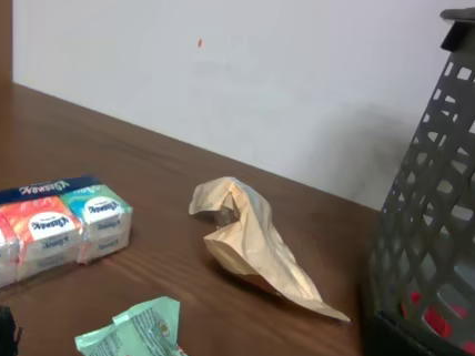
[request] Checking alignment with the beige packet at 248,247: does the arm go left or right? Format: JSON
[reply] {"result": "right"}
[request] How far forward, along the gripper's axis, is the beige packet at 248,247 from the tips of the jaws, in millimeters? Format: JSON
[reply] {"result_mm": 217}
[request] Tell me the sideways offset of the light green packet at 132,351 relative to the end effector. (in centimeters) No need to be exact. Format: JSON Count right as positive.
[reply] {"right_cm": -4}
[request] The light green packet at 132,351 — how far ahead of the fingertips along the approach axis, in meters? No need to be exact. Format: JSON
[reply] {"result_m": 0.10}
